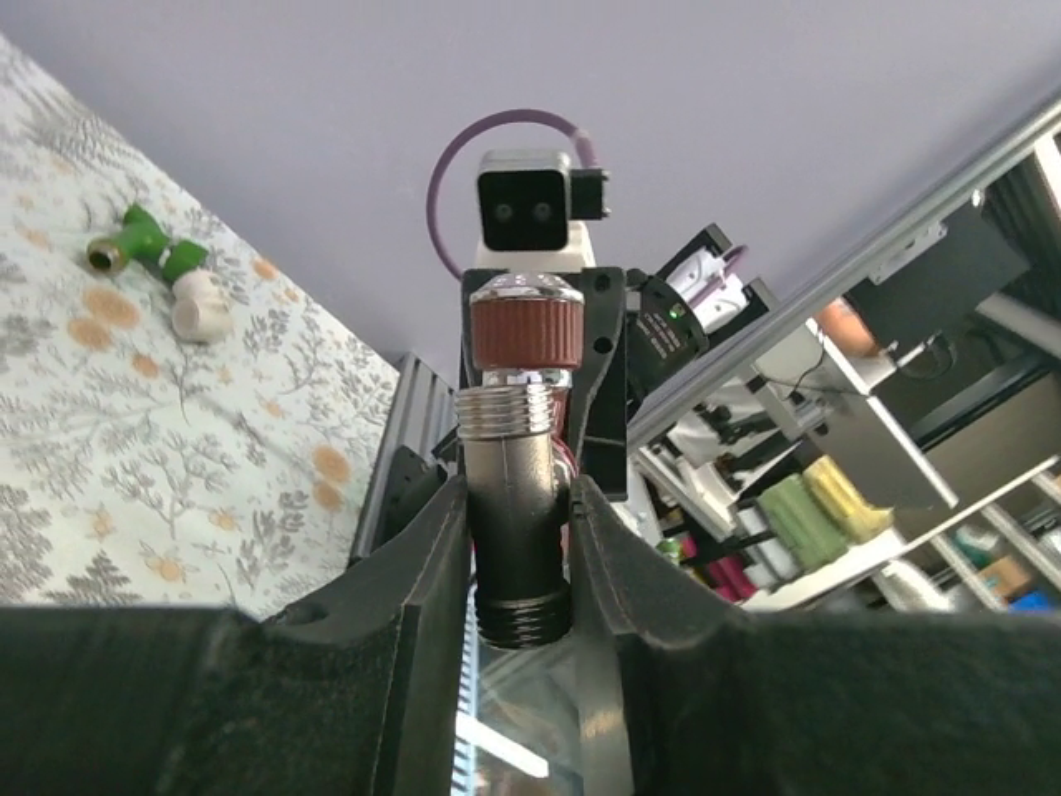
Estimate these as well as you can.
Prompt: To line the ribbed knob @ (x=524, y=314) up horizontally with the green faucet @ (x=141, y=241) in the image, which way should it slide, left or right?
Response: left

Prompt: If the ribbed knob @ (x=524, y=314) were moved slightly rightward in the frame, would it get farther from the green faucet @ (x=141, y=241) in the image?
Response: yes

